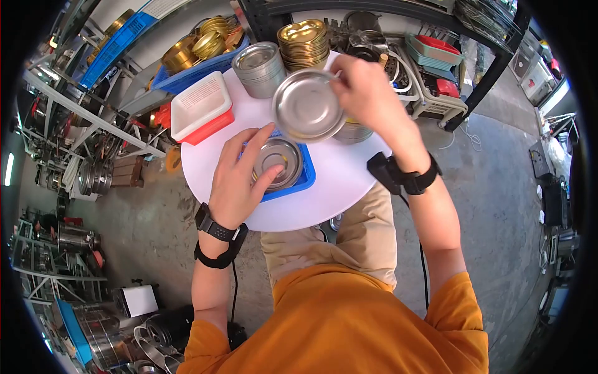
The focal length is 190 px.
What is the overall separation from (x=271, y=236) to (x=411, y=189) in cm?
46.1

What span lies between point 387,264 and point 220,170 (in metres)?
0.470

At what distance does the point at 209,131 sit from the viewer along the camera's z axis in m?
0.447

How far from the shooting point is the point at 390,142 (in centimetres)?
18.9

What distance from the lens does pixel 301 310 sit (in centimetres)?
27.7

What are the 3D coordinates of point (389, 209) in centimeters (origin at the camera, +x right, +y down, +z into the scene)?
(28.7, 6.7, 52.3)

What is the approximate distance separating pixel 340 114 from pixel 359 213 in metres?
0.357

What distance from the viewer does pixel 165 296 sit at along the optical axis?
115.6 centimetres

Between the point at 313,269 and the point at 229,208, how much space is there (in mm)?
373

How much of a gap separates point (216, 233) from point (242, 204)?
0.057m

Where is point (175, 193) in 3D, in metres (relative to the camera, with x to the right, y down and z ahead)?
(-0.999, 0.052, 1.386)

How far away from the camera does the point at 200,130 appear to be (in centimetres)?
41.8

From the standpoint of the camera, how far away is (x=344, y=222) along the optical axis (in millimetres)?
619

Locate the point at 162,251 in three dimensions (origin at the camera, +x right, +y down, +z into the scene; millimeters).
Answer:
(-1102, 543, 1257)

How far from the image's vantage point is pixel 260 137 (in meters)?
0.242

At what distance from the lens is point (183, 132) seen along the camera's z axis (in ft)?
1.295

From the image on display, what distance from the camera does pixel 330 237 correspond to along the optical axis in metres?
0.983

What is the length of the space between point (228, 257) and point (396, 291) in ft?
3.533
